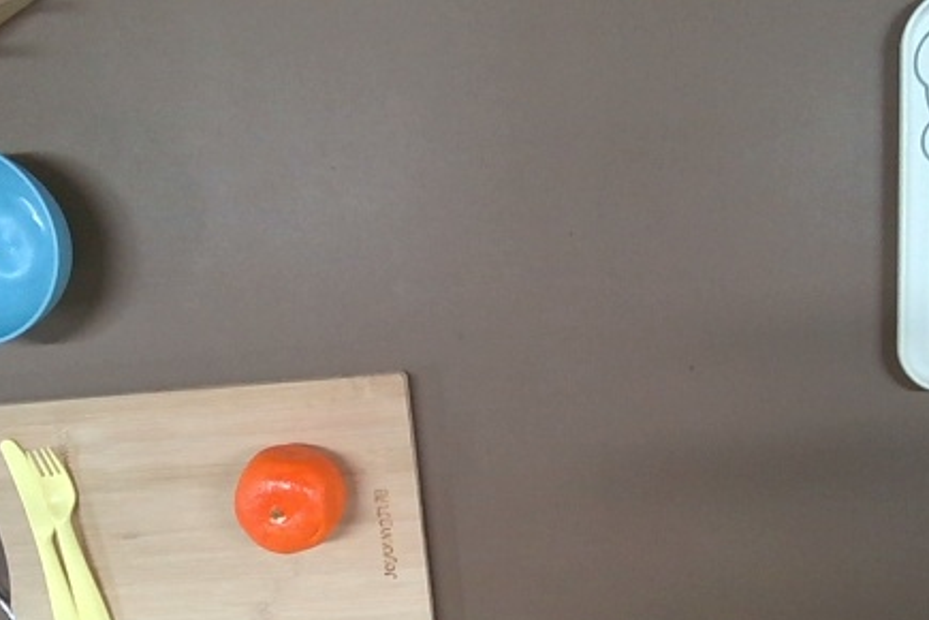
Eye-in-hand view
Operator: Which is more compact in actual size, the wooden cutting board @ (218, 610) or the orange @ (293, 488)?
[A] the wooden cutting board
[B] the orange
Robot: [B]
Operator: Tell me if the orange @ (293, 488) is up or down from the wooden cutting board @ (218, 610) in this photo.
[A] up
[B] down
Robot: [A]
